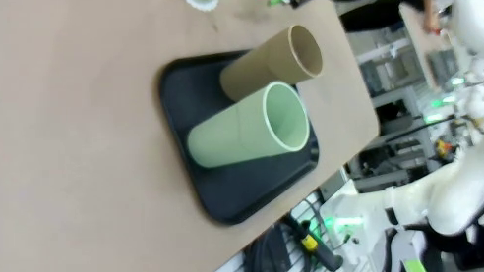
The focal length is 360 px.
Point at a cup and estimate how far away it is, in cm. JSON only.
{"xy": [289, 59], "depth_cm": 49.9}
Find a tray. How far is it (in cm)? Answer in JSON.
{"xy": [232, 191], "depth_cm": 54.9}
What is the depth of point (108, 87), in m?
0.419
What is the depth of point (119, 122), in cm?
42.3
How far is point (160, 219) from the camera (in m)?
0.438
